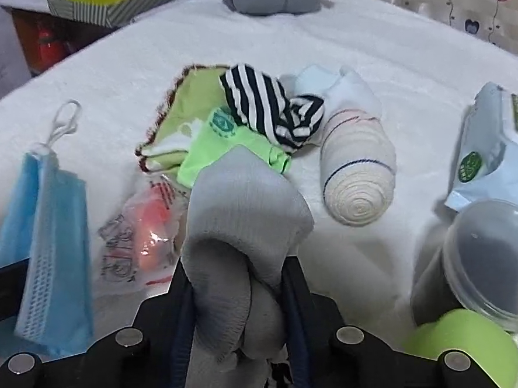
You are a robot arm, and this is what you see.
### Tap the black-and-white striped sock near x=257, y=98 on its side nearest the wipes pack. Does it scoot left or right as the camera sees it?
left

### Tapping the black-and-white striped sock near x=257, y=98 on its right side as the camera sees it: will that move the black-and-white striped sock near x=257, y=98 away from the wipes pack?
yes

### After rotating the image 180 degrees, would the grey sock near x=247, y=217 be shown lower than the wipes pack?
no

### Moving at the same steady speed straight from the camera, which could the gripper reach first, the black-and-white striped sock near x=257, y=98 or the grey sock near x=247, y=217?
the grey sock

